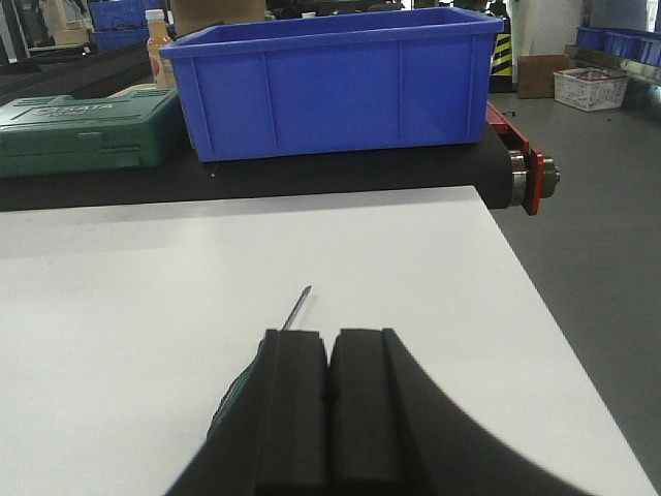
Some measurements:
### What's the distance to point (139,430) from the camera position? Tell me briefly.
Looks like 377 mm.

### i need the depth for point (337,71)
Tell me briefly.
I'd say 726 mm.

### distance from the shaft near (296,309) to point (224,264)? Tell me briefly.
It comes to 138 mm.

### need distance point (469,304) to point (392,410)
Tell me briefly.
Roughly 408 mm in a straight line.

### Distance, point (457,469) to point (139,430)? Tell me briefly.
~362 mm

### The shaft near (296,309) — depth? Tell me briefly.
Roughly 492 mm.

